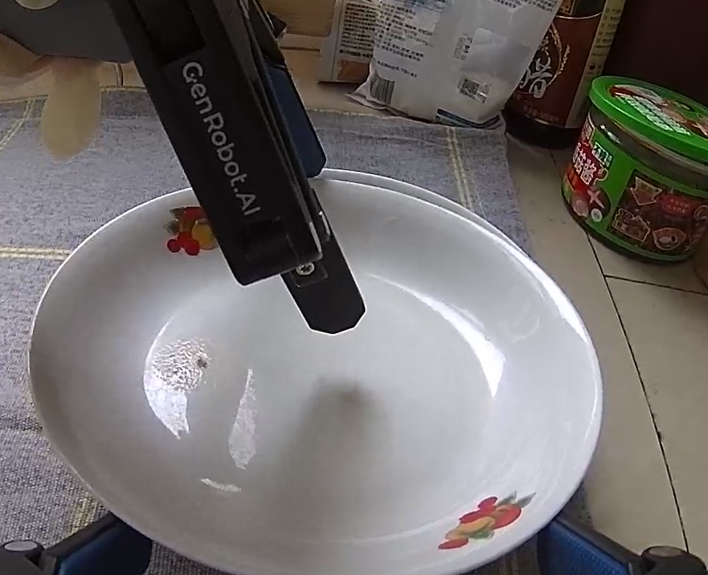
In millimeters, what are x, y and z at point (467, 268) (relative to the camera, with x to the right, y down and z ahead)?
(37, -7, 196)

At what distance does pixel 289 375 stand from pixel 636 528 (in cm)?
14.7

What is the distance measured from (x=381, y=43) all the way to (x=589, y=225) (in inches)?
7.04

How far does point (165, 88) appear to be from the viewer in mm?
115

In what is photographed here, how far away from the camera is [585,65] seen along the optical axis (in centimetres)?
35.6

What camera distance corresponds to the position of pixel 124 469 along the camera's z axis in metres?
0.128

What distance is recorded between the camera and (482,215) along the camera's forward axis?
0.324 m

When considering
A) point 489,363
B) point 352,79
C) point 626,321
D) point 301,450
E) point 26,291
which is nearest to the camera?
point 301,450

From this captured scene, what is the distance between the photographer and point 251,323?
17.7cm

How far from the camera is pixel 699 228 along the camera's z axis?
305 millimetres

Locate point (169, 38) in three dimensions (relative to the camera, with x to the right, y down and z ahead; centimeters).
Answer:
(-3.7, -5.2, 11.1)

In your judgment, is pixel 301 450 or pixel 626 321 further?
pixel 626 321

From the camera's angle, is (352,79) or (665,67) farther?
(352,79)

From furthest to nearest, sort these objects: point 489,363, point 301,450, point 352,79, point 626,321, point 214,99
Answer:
1. point 352,79
2. point 626,321
3. point 489,363
4. point 301,450
5. point 214,99

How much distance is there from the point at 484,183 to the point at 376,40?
125mm

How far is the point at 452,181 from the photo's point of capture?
34.6 cm

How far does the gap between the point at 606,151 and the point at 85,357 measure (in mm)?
281

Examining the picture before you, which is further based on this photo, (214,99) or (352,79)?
(352,79)

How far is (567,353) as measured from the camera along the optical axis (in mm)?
159

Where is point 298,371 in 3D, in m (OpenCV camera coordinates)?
(-0.016, 0.024, 0.169)

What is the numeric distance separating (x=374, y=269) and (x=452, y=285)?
0.027 meters

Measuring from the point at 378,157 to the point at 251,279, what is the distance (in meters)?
0.232

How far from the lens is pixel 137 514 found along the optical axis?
110 mm
